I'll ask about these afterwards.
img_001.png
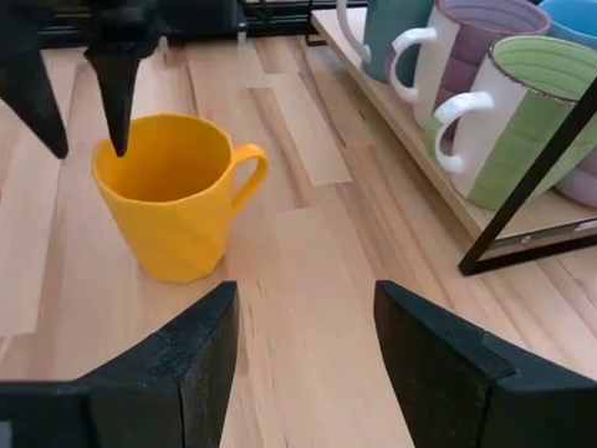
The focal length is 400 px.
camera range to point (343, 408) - 258 mm
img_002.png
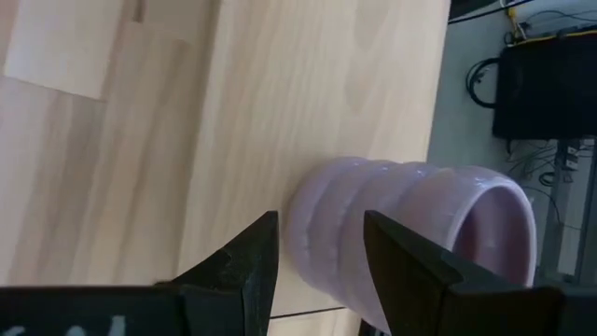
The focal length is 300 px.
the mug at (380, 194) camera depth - 154 mm
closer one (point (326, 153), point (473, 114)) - point (326, 153)
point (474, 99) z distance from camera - 1838 mm
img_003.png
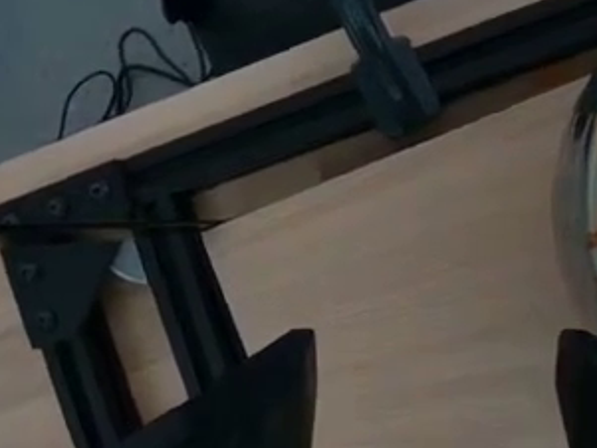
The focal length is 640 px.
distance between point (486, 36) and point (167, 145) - 128 mm
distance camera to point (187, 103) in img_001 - 456 mm
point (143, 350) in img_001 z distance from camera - 65 mm
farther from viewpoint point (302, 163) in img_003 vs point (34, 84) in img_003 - point (34, 84) in img_003
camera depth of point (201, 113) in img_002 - 163 mm
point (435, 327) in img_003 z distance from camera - 209 mm
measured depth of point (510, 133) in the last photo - 201 mm
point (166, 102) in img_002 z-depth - 193 mm
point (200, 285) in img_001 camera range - 303 mm
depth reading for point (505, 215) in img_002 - 146 mm
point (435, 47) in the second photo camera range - 261 mm
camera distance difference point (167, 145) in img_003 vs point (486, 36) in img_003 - 38 mm
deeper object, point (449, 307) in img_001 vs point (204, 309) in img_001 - point (449, 307) in img_001
